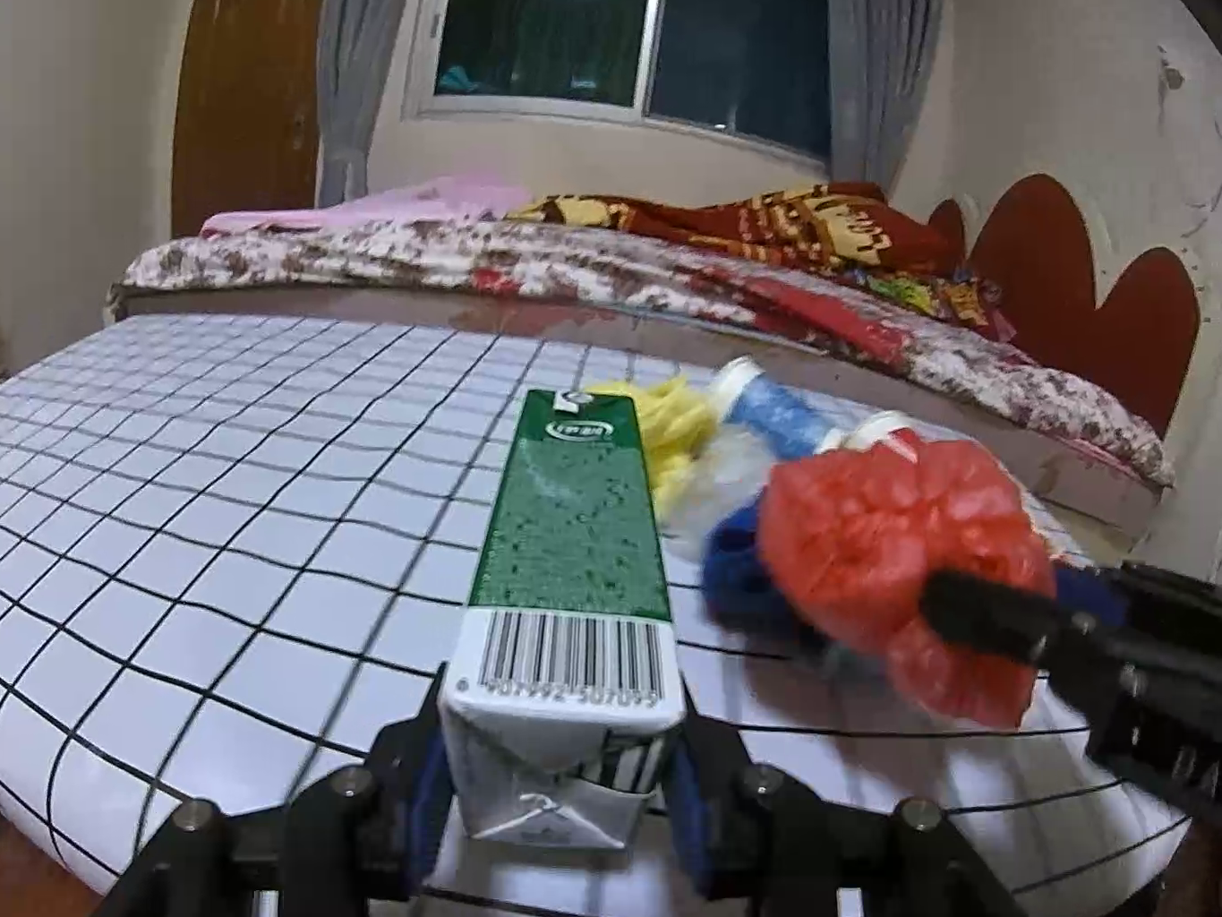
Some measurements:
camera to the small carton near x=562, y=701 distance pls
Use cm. 8 cm
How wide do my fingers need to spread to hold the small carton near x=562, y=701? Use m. 0.04 m
